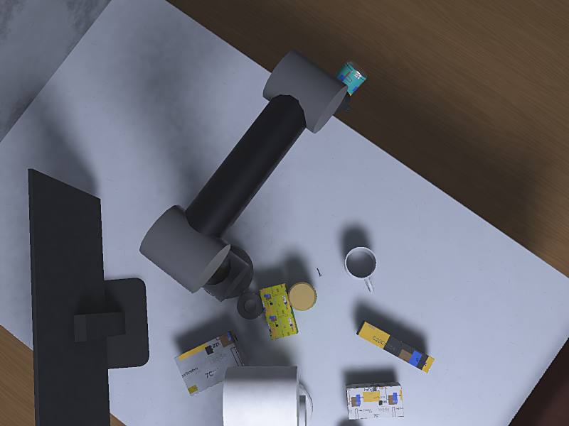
A string stretched from the box at column 210, row 362 to pixel column 24, row 354 would measure 1.3 m.
Of pixel column 93, row 110 and the monitor at column 67, row 302, nearest the camera position is the monitor at column 67, row 302.
The box at column 210, row 362 appears at a camera distance of 1.5 m.
Of pixel column 548, row 34 and pixel column 496, row 396, the shallower in depth is pixel column 496, row 396.
Relative to the camera, pixel column 225, row 353 sits at a depth of 1.5 m.
Along the camera's viewing axis, pixel column 511, row 401 is 1.6 m out.
